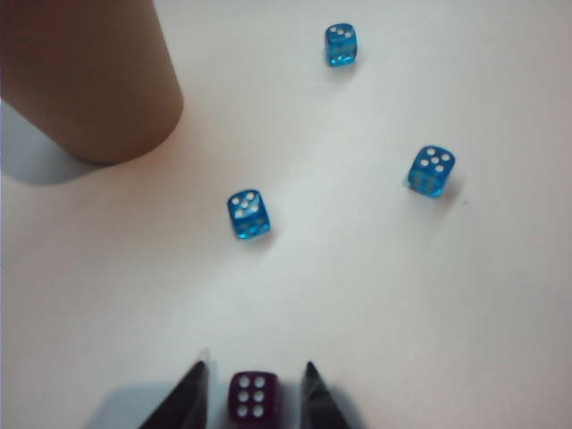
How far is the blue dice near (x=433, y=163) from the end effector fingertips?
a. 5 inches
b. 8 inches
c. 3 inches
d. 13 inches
c.
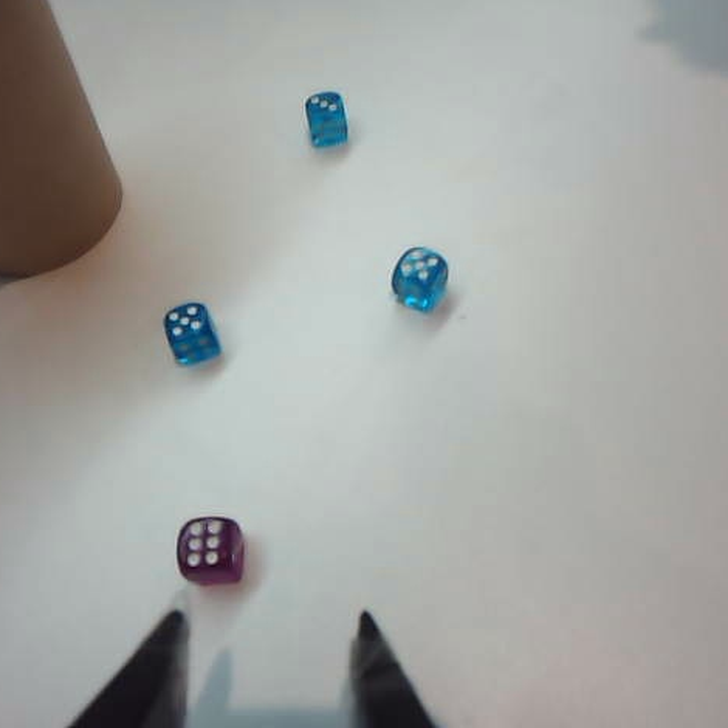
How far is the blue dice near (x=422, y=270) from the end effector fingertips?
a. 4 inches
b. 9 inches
a.
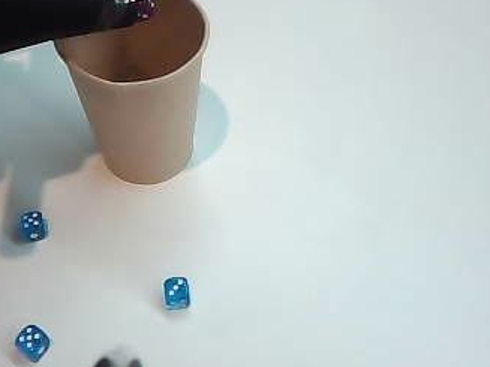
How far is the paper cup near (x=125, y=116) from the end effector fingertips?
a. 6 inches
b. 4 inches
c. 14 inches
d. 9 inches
d.
